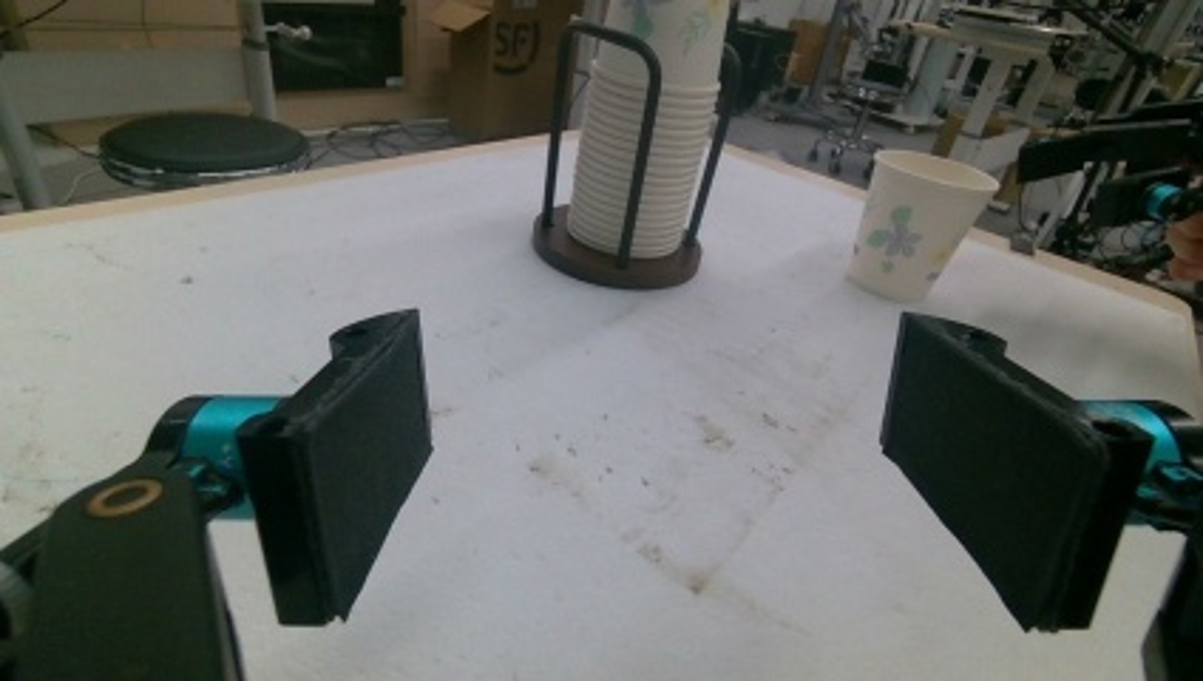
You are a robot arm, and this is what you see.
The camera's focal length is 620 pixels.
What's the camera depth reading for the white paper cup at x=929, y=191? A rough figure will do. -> About 35 cm
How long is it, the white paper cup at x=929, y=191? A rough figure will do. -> About 10 cm
